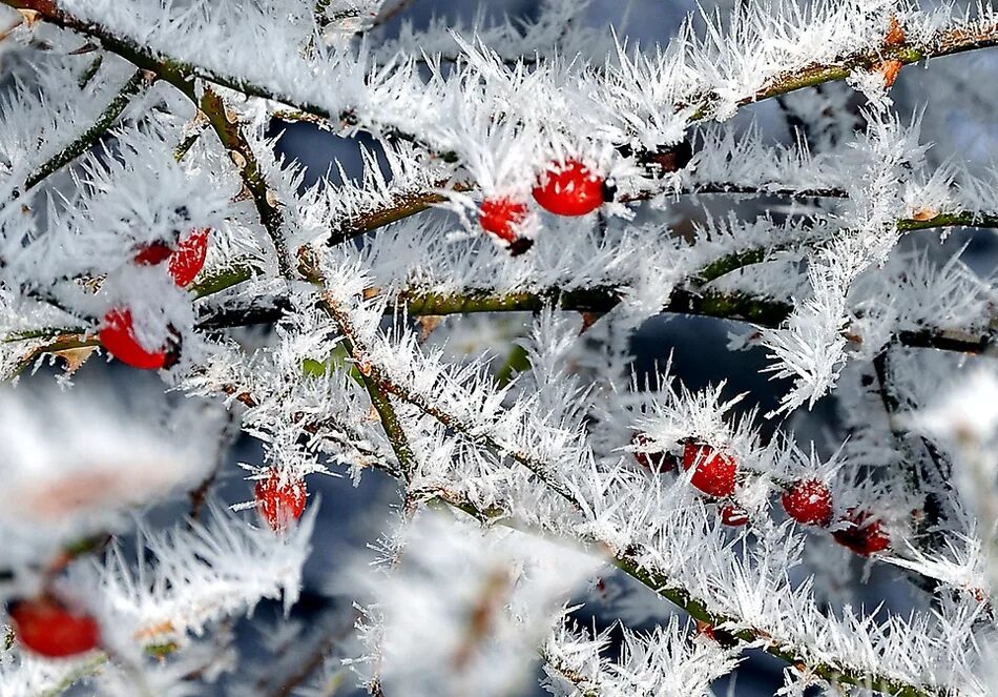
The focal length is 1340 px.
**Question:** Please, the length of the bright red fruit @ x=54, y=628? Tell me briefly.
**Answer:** That's around 1.4 centimetres.

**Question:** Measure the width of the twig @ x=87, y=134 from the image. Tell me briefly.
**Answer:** Close to 0.3 centimetres.

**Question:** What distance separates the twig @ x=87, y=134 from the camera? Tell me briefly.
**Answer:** 27.8 centimetres, roughly.

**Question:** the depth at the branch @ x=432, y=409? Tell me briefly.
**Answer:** The depth is 25.8 centimetres.

